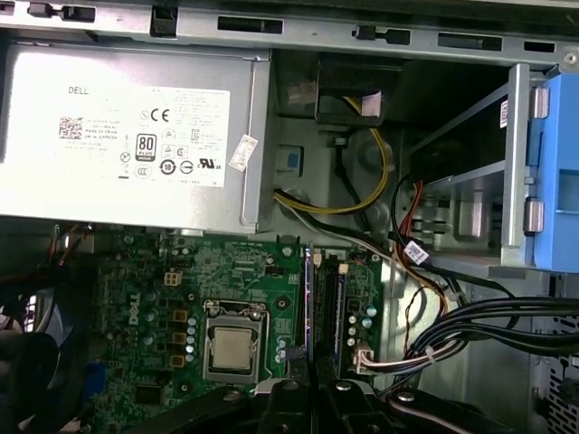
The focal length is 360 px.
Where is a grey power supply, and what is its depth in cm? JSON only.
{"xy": [128, 135], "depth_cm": 15.6}
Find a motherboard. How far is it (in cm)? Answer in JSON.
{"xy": [195, 314], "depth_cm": 29.4}
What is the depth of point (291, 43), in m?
0.15
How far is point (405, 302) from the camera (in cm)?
30.5
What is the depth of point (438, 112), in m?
0.24
